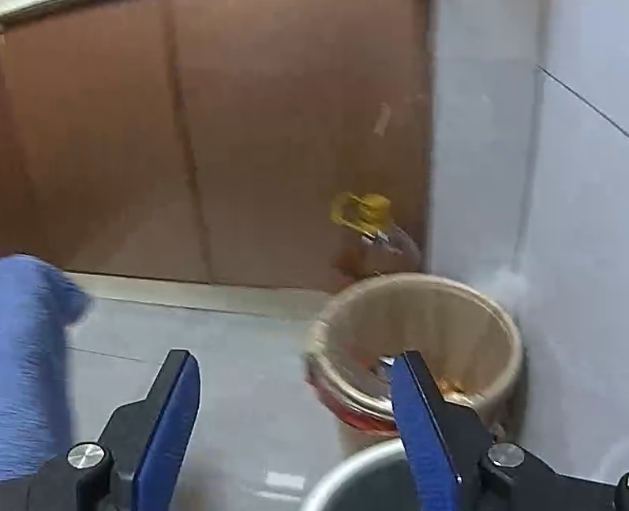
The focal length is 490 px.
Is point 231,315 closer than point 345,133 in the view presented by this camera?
No

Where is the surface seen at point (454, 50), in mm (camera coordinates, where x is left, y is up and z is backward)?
(-184, 265, -575)

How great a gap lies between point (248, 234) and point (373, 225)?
11.82 inches

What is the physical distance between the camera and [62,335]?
44.3 cm

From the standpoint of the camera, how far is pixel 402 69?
0.77 meters

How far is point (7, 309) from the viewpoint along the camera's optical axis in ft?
1.31

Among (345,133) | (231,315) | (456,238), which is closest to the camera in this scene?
(456,238)

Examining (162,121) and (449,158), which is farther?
(162,121)

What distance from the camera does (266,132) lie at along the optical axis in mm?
874

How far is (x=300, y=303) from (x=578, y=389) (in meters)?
0.72

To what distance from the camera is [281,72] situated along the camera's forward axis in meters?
0.81

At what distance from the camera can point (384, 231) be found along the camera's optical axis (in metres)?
0.83

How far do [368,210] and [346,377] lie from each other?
322 mm

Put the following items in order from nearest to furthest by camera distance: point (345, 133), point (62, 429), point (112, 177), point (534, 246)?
point (62, 429), point (534, 246), point (345, 133), point (112, 177)

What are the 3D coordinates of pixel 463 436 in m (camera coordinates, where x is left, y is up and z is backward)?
(-0.028, -0.034, -0.085)

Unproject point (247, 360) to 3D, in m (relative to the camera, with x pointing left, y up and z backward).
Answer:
(0.140, -0.222, -1.002)

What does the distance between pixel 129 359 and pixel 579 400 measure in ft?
2.97

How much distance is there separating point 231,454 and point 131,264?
0.54 m

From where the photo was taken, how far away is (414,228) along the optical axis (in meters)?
0.92

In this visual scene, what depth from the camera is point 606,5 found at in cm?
32.8

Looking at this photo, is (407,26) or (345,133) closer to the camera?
(407,26)

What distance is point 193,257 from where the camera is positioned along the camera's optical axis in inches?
41.83
